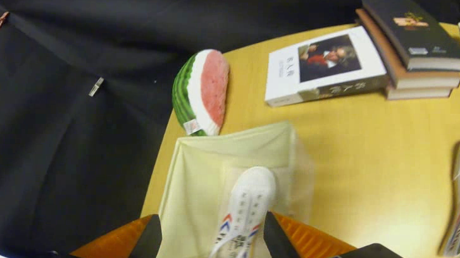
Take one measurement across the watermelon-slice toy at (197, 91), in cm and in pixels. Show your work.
Real span ~ 13.8 cm
Edge pixels: (173, 89), (226, 95)
Span in the image = sqrt((226 - 173)**2 + (95 - 89)**2) = 53 px
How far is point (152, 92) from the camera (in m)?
1.043
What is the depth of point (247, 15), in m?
0.587
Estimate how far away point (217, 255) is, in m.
0.362
